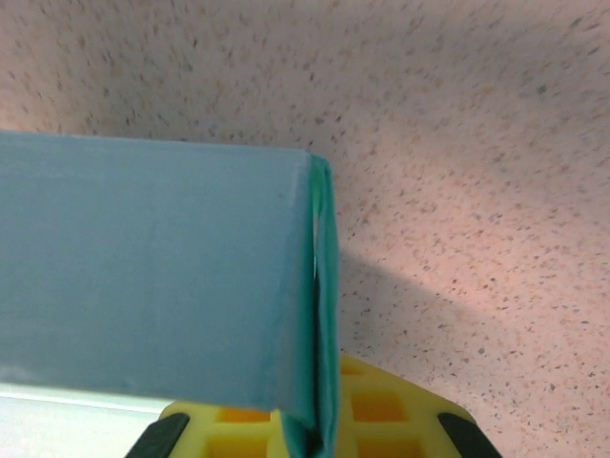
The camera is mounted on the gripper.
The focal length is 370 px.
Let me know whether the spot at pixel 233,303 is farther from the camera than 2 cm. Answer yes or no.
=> Yes.
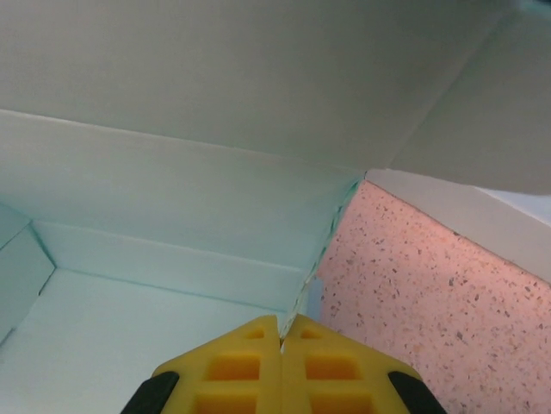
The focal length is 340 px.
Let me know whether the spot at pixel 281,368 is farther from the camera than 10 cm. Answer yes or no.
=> No.
